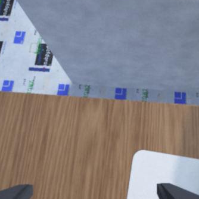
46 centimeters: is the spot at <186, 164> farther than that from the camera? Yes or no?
no
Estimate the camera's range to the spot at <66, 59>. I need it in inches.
34.3 inches
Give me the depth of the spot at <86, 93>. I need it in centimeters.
111.5 centimeters
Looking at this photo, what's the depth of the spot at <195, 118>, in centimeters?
25.0 centimeters
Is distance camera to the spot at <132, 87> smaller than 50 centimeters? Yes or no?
no
